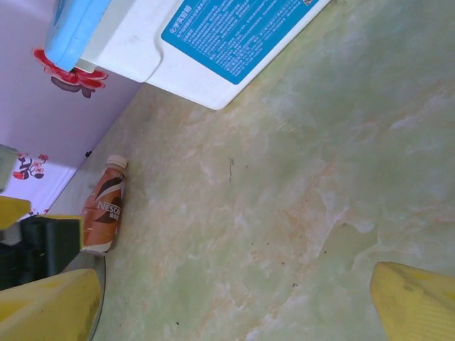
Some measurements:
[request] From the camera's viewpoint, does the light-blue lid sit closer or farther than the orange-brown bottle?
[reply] closer
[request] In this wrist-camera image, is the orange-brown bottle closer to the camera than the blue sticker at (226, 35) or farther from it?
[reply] farther
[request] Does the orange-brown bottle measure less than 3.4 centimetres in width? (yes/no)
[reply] No
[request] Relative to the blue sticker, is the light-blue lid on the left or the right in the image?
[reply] left
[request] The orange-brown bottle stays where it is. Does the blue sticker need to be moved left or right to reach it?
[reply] left
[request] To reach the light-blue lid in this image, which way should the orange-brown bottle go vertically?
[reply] up
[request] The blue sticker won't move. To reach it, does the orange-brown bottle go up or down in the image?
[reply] up
